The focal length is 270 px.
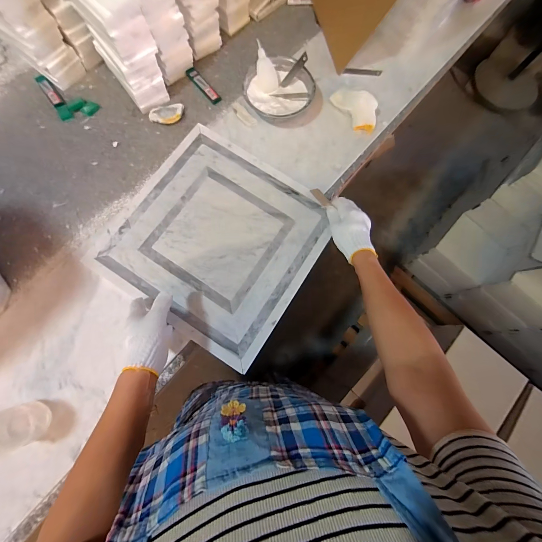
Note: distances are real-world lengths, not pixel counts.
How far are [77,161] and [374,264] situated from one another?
2.252ft

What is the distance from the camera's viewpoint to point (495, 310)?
1089 mm

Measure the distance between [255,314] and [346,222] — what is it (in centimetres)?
25.2

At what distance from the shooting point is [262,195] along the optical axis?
589mm

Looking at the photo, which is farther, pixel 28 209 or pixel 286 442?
pixel 28 209

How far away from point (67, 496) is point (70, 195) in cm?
56.0

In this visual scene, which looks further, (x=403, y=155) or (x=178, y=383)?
(x=403, y=155)

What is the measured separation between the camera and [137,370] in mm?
365

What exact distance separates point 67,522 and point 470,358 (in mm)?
945

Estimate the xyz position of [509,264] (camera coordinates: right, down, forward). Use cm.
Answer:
(85.6, -2.3, 95.4)

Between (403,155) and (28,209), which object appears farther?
(403,155)

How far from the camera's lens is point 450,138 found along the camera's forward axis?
5.184 ft

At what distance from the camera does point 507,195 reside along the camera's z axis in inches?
38.91

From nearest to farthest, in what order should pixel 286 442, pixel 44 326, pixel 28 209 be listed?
pixel 286 442 < pixel 44 326 < pixel 28 209

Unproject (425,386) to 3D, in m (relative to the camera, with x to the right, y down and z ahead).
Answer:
(0.184, 0.138, 0.318)

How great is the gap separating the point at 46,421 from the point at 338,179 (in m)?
0.747

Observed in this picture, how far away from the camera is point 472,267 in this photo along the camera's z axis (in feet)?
3.428

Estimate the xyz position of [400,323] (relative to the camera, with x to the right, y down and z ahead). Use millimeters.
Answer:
(190, 77, 389)

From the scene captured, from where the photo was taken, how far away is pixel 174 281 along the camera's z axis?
53.4 cm

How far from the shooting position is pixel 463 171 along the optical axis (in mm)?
1589

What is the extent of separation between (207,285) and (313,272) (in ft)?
2.863

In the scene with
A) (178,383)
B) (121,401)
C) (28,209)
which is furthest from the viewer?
(178,383)

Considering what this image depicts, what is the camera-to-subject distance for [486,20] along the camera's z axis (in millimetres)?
772
